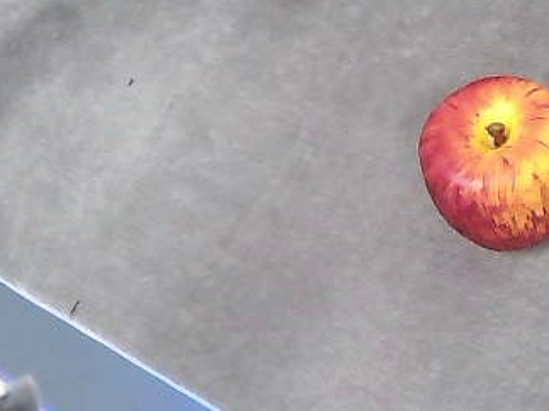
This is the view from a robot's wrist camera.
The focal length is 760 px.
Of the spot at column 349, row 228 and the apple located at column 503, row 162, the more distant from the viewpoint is the spot at column 349, row 228.
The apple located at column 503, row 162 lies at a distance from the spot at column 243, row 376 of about 173mm.
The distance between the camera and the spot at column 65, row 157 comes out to 518mm.
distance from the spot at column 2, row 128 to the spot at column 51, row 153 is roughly 56mm
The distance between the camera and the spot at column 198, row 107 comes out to 487mm.
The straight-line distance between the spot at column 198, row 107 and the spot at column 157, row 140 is 33mm.
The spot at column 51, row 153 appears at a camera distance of 524mm.
